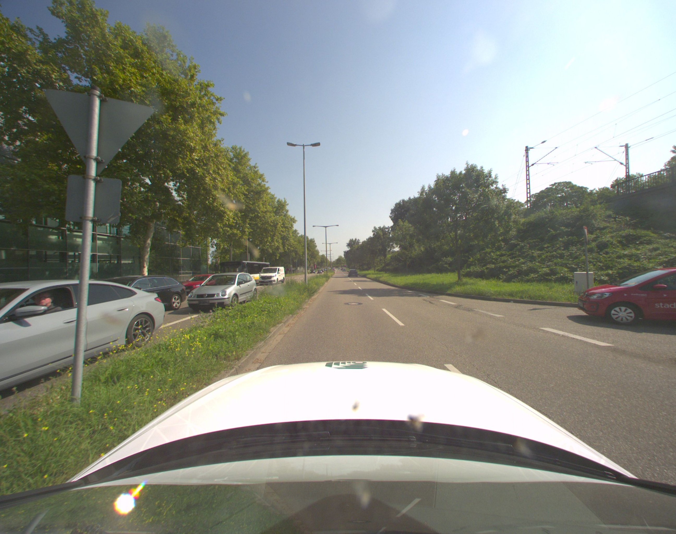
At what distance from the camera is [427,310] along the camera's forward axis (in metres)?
9.07

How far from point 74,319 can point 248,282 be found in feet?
25.9

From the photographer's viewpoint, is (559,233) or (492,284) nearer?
(492,284)

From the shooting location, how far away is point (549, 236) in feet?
58.4

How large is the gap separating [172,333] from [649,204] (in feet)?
94.0

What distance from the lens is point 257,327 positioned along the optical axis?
5.59 metres

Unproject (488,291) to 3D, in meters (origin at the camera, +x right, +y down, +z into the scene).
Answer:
(7.10, 1.26, 12.35)

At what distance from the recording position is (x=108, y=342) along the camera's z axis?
173 inches

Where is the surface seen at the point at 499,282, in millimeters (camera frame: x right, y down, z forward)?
(9375, 1019, 15163)

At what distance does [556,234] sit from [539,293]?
11.0 m

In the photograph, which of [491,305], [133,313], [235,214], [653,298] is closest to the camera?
[133,313]

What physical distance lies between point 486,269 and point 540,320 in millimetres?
13210

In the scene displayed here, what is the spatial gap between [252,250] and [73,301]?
145 ft

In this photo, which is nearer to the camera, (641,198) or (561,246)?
(561,246)

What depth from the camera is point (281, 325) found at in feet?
20.4

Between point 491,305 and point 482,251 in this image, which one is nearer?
point 491,305

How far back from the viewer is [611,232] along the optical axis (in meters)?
16.3

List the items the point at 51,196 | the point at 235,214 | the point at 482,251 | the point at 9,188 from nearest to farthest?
the point at 9,188, the point at 51,196, the point at 482,251, the point at 235,214

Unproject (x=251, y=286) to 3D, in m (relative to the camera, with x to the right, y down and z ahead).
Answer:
(-4.34, 0.97, 11.97)

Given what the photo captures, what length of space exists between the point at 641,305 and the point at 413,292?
34.9ft

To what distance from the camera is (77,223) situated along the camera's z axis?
1715 cm

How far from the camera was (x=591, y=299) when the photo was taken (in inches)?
276

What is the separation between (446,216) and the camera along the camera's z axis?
55.7ft
